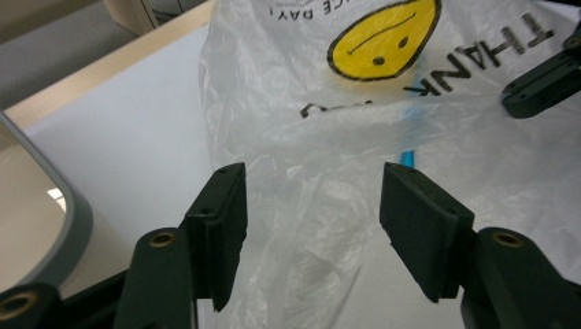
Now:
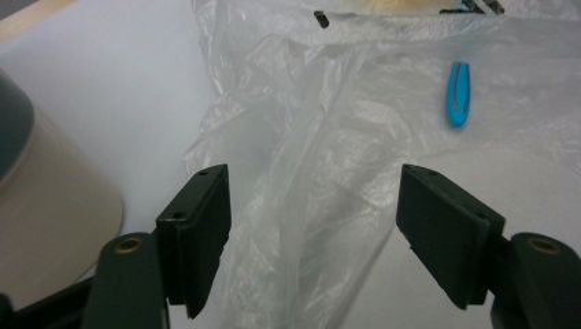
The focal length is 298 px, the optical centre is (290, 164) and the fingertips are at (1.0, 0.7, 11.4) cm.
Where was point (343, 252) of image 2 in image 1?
[313, 313]
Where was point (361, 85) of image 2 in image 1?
[332, 167]
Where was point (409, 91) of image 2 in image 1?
[368, 172]
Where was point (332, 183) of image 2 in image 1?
[307, 251]
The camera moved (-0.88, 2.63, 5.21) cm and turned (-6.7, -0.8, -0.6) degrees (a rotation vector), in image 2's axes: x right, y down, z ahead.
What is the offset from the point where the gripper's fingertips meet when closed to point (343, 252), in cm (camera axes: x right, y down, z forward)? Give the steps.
Same point in image 1: (313, 313)
Lens distortion: small
Without the rotation = (313, 313) rotated by (6.7, 0.8, 0.6) degrees = (315, 272)
Disparity in x = 315 - 343 = -28 px
Pixels from centre = 315 - 290 = 25 px
Depth = (focal length * move right - pixels from centre * move ahead) / disparity = (298 * (-0.88) - 25 * 5.21) / (-28) = (-262.24 - 130.25) / (-28) = -392.49 / (-28) = 14.0 cm
Right of the camera = (x - centre x) * depth / focal length = (343 - 290) * 14.0 / 298 = 2.5 cm
Down from the camera = (y - centre y) * depth / focal length = (252 - 164) * 14.0 / 298 = 4.1 cm
From the fingertips = (right, down, depth) - fingertips = (2.5, 4.1, 14.0) - (1.0, 0.7, 11.4) = (1.5, 3.4, 2.6) cm
Is that point where the fingertips would close? no
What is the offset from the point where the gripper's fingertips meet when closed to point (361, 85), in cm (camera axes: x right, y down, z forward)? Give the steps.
Same point in image 1: (332, 167)
Lens distortion: small
Without the rotation = (332, 167) rotated by (6.7, 0.8, 0.6) degrees = (337, 132)
Disparity in y = 132 - 85 = 47 px
Pixels from centre = 132 - 164 = -32 px
Depth = (focal length * move down - pixels from centre * move ahead) / disparity = (298 * 2.63 - (-32) * 5.21) / 47 = (783.74 - (-166.72)) / 47 = 950.46 / 47 = 20.2 cm
Right of the camera = (x - centre x) * depth / focal length = (361 - 290) * 20.2 / 298 = 4.8 cm
Down from the camera = (y - centre y) * depth / focal length = (85 - 164) * 20.2 / 298 = -5.4 cm
From the fingertips = (right, down, depth) - fingertips = (4.8, -5.4, 20.2) - (1.0, 0.7, 11.4) = (3.8, -6.1, 8.8) cm
Is that point where the fingertips would close? no
